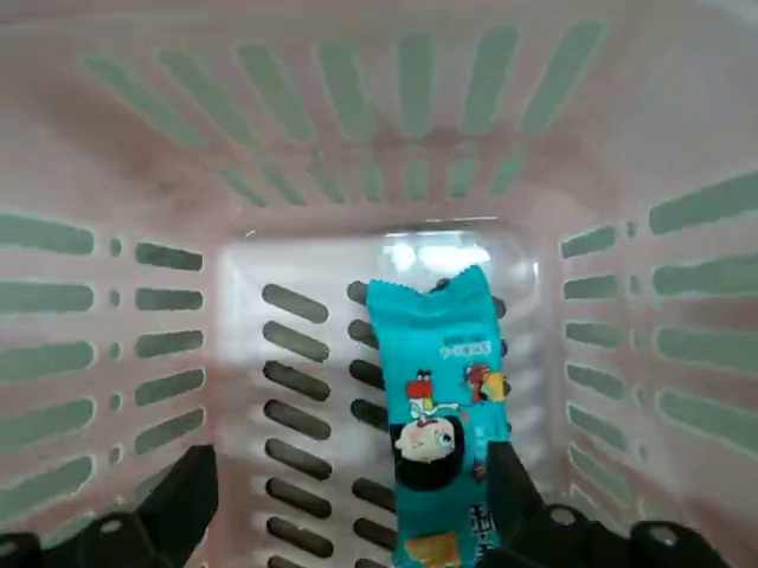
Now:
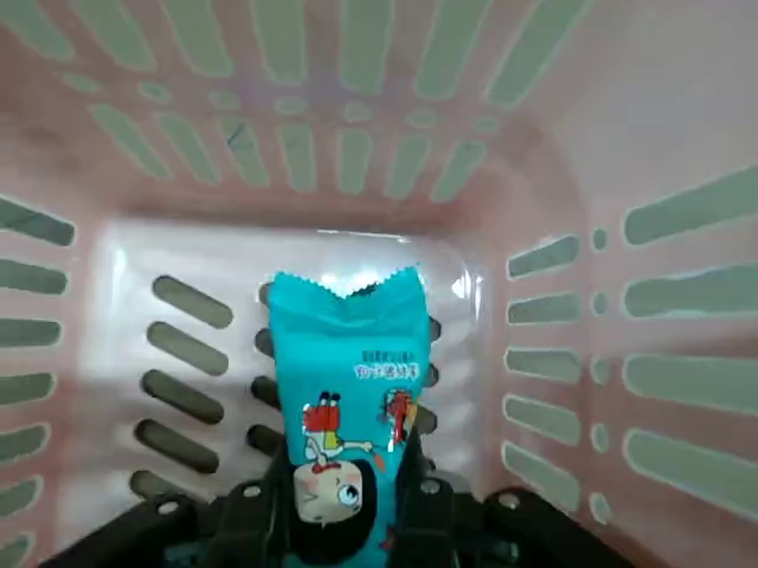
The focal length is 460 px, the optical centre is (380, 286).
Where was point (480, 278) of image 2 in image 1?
[537, 260]
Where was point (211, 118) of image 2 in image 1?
[301, 167]
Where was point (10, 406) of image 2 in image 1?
[181, 396]
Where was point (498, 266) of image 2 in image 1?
[551, 249]
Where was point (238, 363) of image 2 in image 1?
[337, 350]
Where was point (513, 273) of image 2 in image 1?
[565, 256]
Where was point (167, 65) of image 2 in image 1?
[270, 141]
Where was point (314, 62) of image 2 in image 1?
[378, 125]
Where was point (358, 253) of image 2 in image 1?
[426, 249]
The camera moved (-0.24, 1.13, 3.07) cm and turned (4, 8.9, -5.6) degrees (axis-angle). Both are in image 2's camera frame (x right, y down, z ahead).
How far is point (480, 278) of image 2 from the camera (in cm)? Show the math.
In image 1: (537, 260)
Lens distortion: small
Corrected for the turn = (537, 260) rotated by (-4, -8.9, 5.6) degrees = (461, 304)
Parallax in y = 304 - 278 = 26 px
Pixels from centre = 304 - 286 = 18 px
Depth = (focal length · move down - pixels from centre · move ahead) / parallax = (460 · 1.13 - 18 · 3.07) / 26 = (519.8 - 55.26) / 26 = 464.54 / 26 = 17.9 cm
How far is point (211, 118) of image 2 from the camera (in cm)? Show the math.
In image 1: (301, 167)
Lens distortion: small
Corrected for the turn = (301, 167) rotated by (-4, -8.9, 5.6) degrees = (238, 186)
Parallax in y = 186 - 118 = 68 px
Pixels from centre = 186 - 286 = -100 px
Depth = (focal length · move down - pixels from centre · move ahead) / parallax = (460 · 1.13 - (-100) · 3.07) / 68 = (519.8 - (-307)) / 68 = 826.8 / 68 = 12.2 cm
